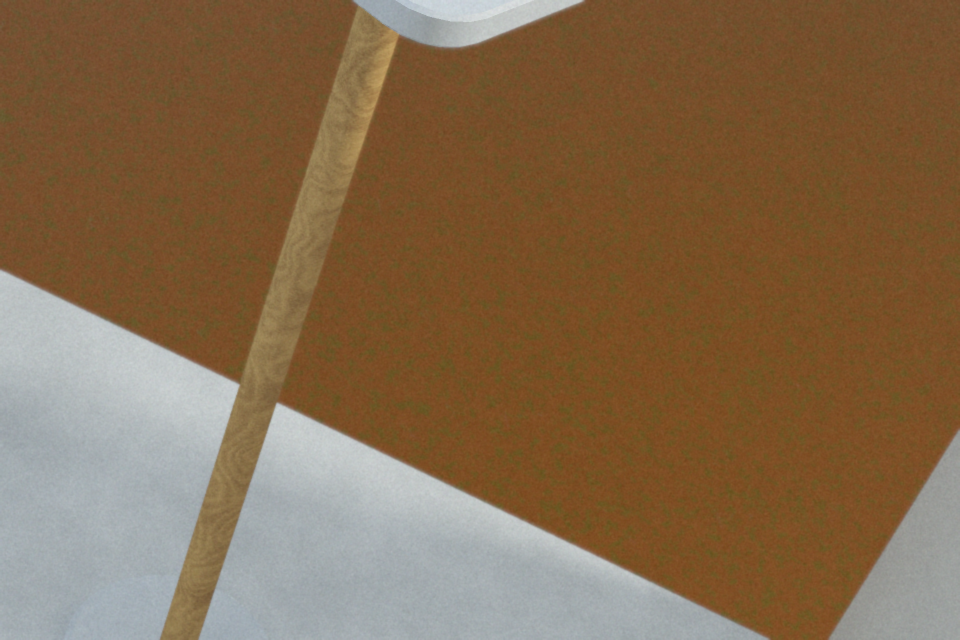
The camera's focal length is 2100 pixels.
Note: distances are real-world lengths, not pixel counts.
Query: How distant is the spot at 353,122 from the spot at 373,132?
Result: about 183.8 cm
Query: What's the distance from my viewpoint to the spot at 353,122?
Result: about 49.6 cm
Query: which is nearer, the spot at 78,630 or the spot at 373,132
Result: the spot at 78,630
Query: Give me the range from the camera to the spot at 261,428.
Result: about 56.1 cm
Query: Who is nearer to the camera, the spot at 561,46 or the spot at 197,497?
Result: the spot at 197,497
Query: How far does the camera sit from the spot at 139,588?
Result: about 64.2 cm
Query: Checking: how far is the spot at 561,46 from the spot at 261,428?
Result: about 205.9 cm
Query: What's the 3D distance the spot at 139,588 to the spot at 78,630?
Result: about 2.6 cm
